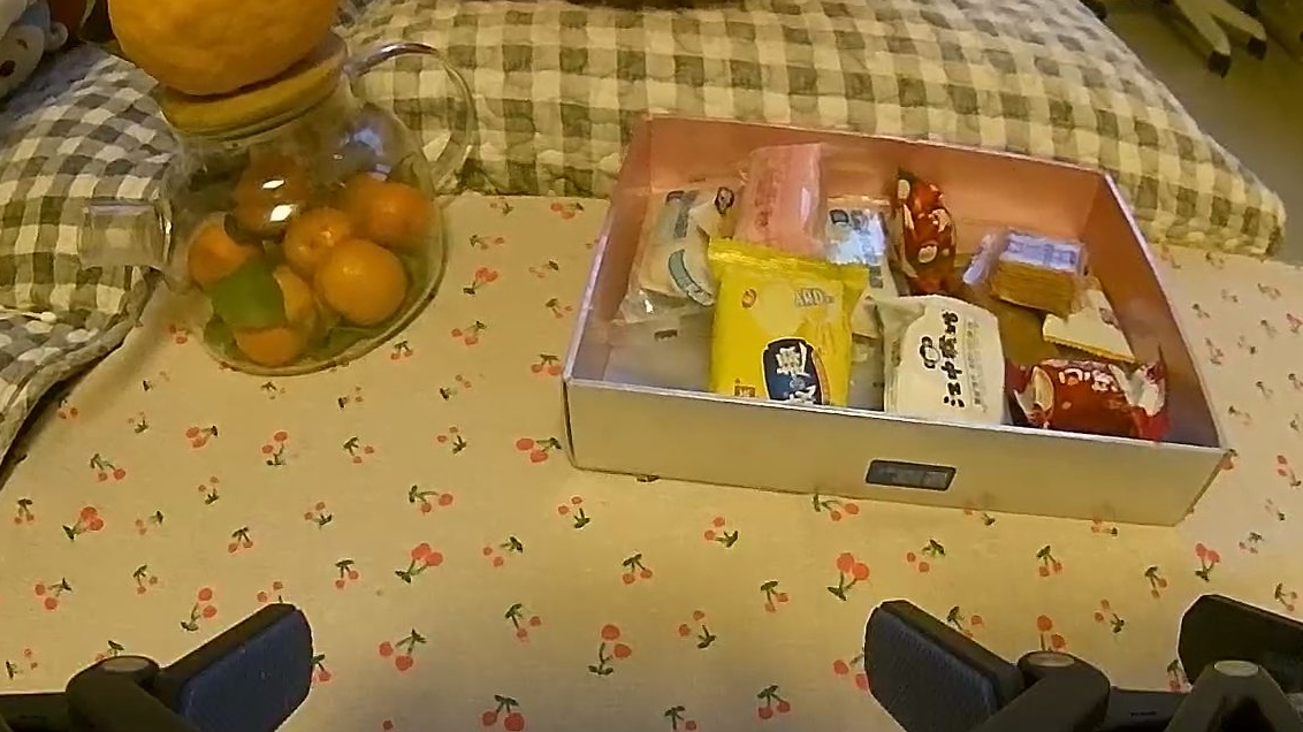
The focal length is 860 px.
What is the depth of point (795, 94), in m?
0.425
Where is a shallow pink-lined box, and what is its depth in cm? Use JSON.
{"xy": [883, 462], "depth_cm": 29.0}
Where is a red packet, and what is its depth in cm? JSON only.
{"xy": [1089, 393], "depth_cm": 28.1}
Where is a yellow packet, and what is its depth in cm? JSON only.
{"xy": [779, 336], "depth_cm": 31.7}
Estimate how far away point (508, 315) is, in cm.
39.0
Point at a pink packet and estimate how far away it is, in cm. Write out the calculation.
Location: (779, 192)
Endpoints: (739, 200), (820, 200)
Span in pixels = 820 - 739 = 81 px
Real span ≈ 3.6 cm
Distance = focal length * real span / span in pixels = 860 * 3.6 / 81 = 38.2 cm
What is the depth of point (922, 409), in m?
0.306
